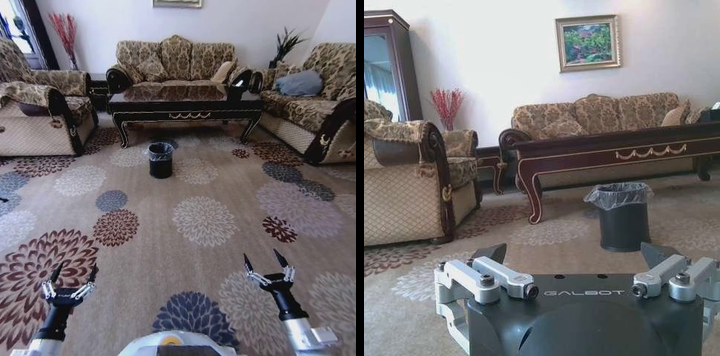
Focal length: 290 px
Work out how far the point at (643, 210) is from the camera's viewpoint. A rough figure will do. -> 1.2 m
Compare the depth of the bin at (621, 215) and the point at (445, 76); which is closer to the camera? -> the bin at (621, 215)
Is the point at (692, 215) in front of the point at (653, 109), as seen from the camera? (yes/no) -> yes
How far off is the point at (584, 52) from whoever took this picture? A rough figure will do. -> 3.7 m
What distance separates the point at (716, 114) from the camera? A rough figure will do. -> 1.9 m
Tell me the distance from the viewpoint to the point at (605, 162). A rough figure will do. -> 1.7 m
